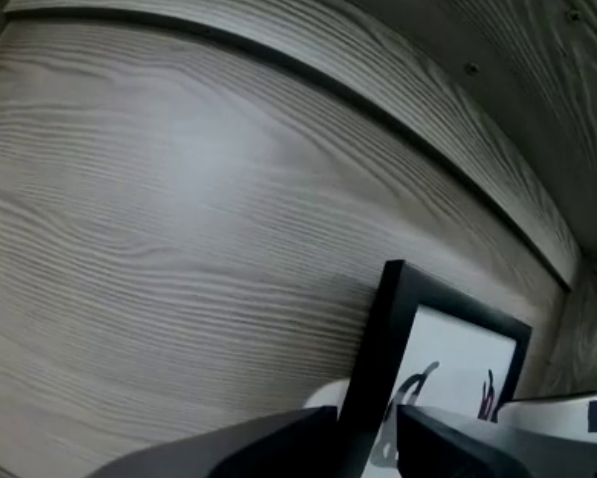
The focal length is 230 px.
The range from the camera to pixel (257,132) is 11cm.
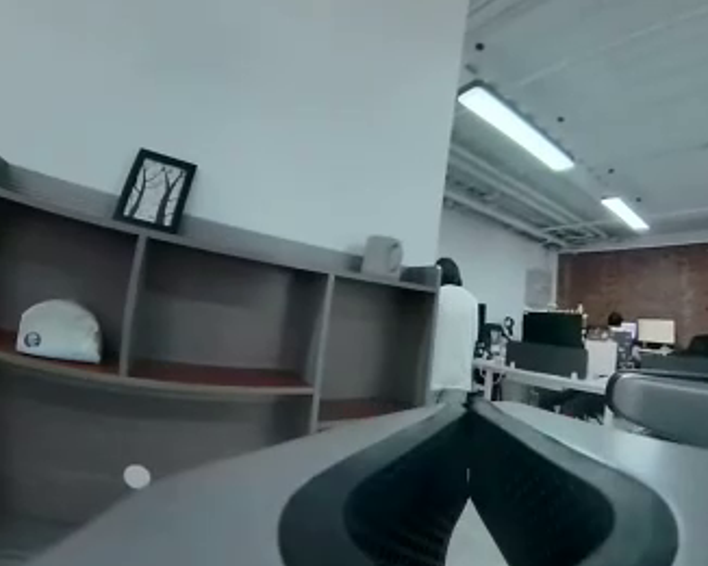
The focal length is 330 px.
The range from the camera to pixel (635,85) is 147cm.
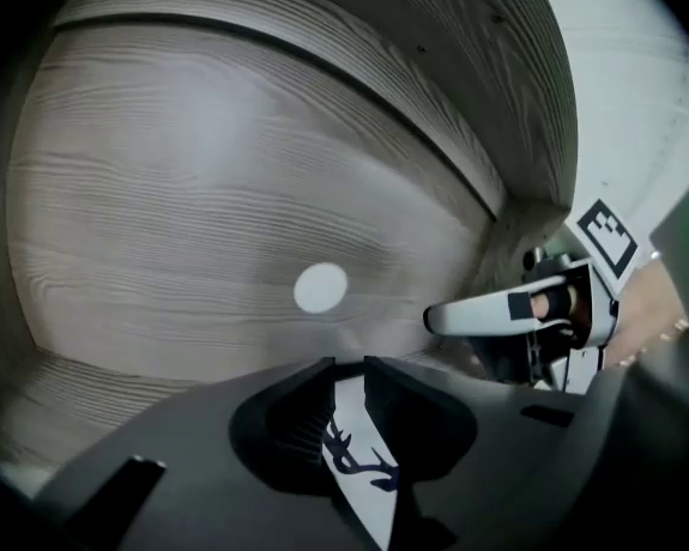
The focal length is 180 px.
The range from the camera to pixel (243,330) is 14cm.
